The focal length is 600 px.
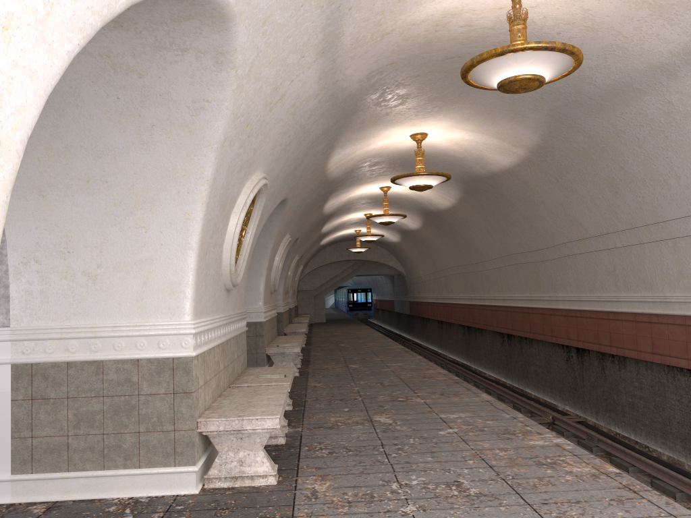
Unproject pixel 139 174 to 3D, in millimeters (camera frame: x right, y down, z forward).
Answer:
(-1435, -589, 4165)

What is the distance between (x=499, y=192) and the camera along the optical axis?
11948 millimetres

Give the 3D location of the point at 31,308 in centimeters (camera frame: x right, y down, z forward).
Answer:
(-227, 36, 432)

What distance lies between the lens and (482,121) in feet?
29.6

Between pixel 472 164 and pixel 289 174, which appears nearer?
pixel 289 174

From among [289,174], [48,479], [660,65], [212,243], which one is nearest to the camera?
[48,479]

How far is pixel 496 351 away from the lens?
16019 millimetres

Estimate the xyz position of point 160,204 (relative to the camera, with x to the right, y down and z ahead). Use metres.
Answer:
(-1.32, -0.39, 4.28)

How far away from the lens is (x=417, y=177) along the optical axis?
9601mm

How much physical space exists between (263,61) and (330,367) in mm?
8173

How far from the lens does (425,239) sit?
20.6m

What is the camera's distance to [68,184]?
164 inches

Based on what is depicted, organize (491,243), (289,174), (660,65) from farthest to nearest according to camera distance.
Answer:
(491,243)
(289,174)
(660,65)

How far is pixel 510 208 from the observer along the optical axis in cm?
1218

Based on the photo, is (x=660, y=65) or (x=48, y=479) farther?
(x=660, y=65)

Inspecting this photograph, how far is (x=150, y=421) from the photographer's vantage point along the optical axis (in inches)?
169

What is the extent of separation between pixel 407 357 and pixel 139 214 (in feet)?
30.7

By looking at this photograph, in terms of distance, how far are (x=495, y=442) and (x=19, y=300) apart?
4095 millimetres

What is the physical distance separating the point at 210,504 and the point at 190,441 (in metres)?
0.48

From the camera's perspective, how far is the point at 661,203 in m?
7.57

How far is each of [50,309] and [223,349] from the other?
1813 millimetres

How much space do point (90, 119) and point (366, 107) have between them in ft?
14.2

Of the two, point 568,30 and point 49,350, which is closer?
point 49,350
